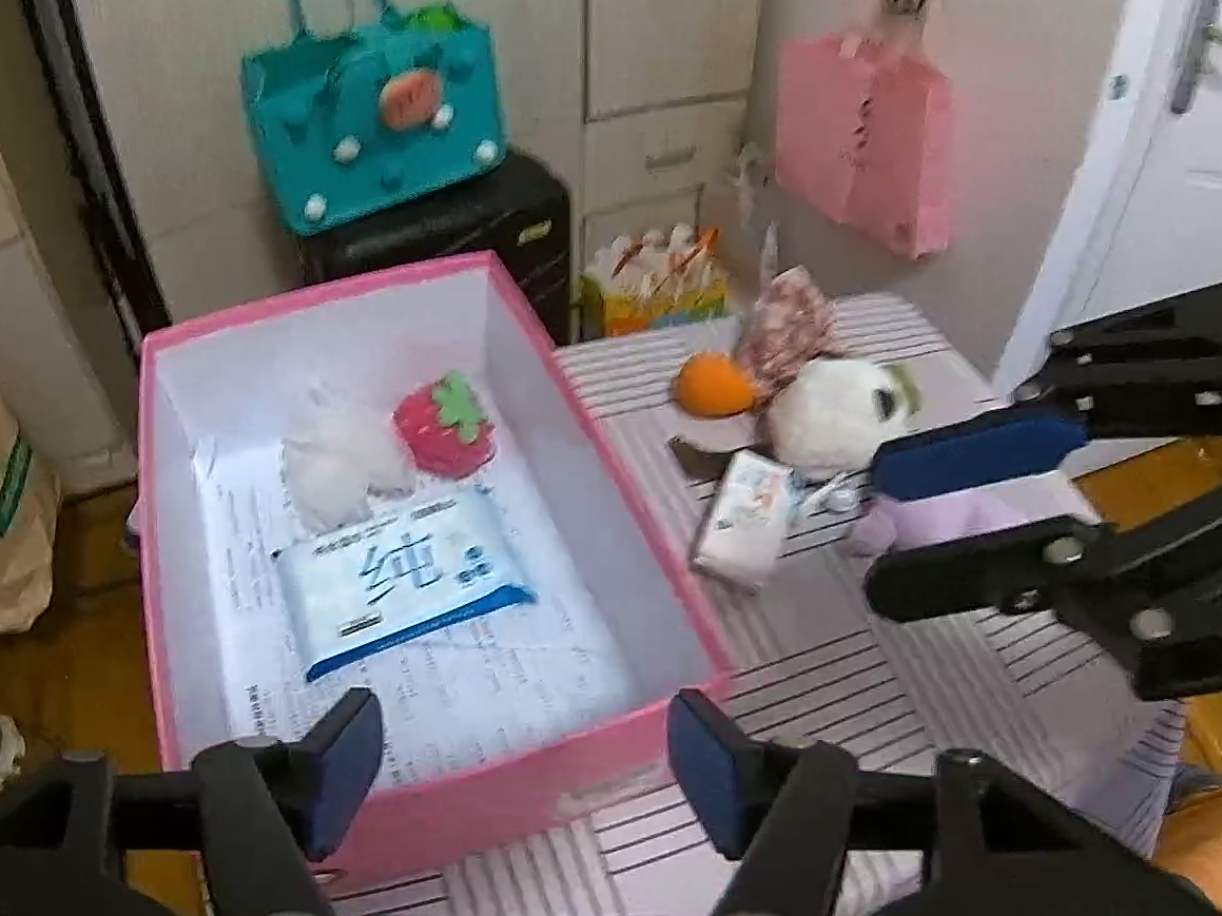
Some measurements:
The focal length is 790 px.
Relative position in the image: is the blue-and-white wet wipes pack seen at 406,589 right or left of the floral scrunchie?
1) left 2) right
1
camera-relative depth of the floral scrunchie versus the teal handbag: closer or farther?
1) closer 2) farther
1
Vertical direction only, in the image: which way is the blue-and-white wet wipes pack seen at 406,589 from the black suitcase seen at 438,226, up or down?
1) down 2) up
1
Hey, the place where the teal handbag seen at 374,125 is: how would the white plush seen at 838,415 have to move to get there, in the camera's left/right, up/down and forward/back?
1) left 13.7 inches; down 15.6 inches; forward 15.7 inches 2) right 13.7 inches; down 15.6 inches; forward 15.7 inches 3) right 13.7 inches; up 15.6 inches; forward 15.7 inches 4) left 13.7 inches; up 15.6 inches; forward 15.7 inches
4
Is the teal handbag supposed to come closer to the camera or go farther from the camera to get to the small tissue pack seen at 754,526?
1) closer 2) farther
1
